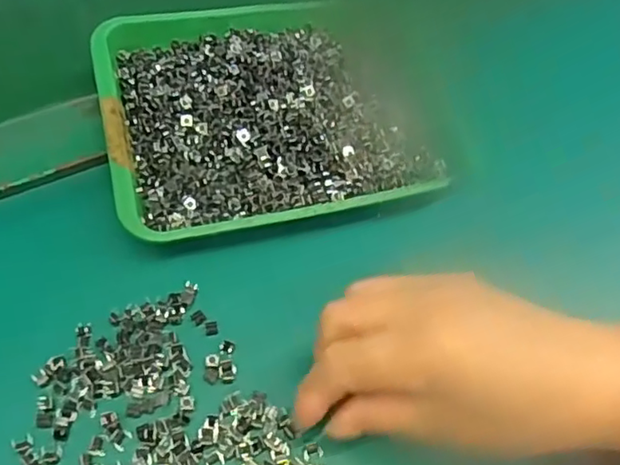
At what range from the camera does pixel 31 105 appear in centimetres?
41.9

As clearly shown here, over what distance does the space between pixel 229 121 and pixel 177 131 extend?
31 millimetres

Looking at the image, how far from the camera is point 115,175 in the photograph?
12.97 inches

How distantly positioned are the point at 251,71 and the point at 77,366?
8.09 inches

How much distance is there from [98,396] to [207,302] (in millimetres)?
71

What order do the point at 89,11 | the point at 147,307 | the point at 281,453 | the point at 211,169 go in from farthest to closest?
the point at 89,11
the point at 211,169
the point at 147,307
the point at 281,453

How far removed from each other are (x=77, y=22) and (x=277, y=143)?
0.690 ft

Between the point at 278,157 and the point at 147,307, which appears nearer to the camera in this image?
the point at 147,307

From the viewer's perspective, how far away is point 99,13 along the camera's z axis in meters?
0.456

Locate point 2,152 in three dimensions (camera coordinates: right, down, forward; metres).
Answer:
(-0.184, -0.048, 0.354)

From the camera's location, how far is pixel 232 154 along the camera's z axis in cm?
34.8

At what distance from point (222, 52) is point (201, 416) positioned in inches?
8.91

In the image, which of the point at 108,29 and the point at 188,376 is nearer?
the point at 188,376

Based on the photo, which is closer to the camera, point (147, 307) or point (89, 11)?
point (147, 307)

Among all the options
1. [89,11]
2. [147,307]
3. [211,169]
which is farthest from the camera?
[89,11]

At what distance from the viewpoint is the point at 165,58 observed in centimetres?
38.4

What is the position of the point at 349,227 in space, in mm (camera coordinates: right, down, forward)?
(22, -3, 340)

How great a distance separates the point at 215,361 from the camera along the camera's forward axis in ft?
0.977

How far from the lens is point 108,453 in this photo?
0.271m

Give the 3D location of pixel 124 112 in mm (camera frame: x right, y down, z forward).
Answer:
(-112, -73, 361)

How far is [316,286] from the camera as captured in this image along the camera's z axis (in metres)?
0.328

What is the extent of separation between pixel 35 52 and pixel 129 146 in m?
0.144

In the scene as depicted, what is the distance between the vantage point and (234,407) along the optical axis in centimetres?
28.6
